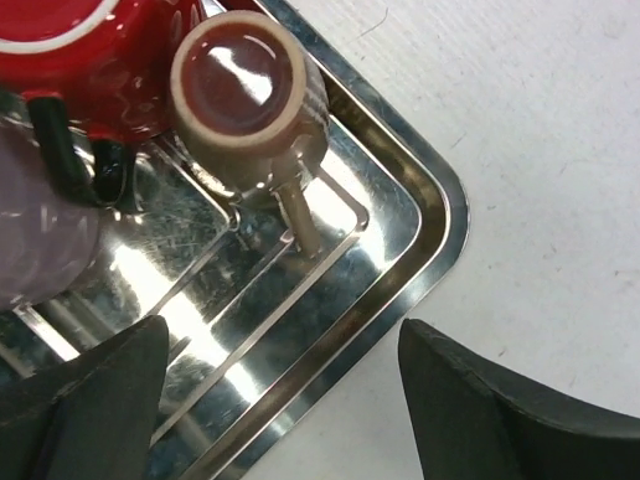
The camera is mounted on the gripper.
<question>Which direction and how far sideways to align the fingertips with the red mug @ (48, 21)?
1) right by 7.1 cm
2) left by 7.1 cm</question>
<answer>2</answer>
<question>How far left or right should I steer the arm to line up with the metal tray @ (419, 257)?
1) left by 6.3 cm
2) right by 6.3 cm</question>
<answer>2</answer>
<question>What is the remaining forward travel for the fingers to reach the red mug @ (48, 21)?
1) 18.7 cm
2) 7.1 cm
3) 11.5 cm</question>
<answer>2</answer>
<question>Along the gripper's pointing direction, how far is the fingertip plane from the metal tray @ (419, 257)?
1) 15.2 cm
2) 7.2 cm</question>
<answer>2</answer>
